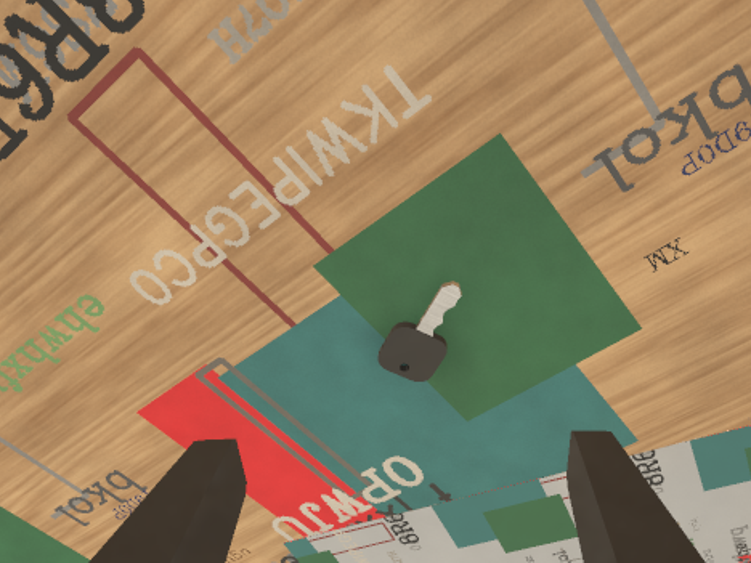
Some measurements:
The gripper's remaining advance to be level with the key seen at (419,339) is 11.0 centimetres.
The gripper's remaining advance to be level with the spot at pixel (742,454) is 11.0 centimetres.
The gripper's remaining advance to be level with the spot at pixel (127,154) is 11.4 centimetres.
The gripper's remaining advance to be level with the spot at pixel (63,409) is 12.2 centimetres.
To be in line with the spot at pixel (63,409), the fingertips should slide 15.6 centimetres to the left.
Relative to my fingers, the spot at pixel (742,454) is on my right.
